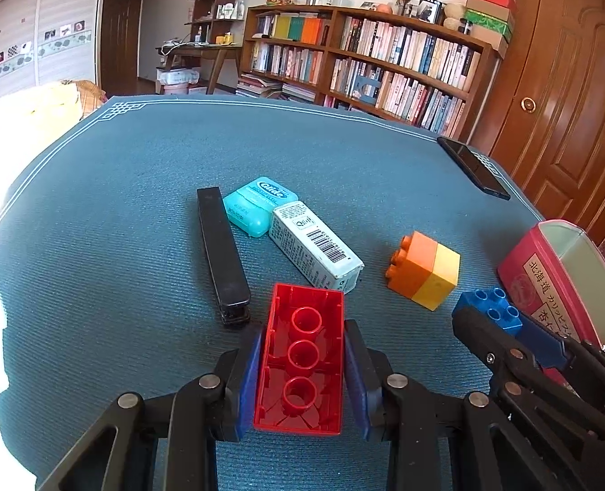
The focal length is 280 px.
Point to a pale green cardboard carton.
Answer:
(315, 247)

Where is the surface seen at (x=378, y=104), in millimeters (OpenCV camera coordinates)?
(379, -709, 1229)

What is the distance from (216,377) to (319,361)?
4.1cm

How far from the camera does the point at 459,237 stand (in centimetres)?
23.7

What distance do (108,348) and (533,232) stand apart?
0.30 m

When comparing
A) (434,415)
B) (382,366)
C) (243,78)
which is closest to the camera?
(434,415)

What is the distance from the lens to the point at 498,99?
90.9cm

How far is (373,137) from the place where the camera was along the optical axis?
37.4 centimetres

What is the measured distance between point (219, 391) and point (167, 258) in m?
0.11

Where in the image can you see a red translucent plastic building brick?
(302, 362)

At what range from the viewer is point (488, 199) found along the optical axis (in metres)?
0.32

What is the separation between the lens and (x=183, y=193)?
8.25 inches

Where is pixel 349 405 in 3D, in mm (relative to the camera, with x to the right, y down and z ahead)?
(23, 76, 115)

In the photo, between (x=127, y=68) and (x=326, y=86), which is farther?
(x=127, y=68)

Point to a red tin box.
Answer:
(543, 267)

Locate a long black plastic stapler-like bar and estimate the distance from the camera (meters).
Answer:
[222,254], 0.140 meters

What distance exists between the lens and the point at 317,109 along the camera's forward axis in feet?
1.39

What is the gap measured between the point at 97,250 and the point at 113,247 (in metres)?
0.01

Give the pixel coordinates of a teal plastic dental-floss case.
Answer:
(256,206)

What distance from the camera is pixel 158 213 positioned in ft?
0.61

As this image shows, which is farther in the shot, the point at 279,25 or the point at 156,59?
the point at 156,59

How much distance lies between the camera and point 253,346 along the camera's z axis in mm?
94

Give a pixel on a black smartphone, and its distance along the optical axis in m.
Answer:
[474,167], 0.377 m
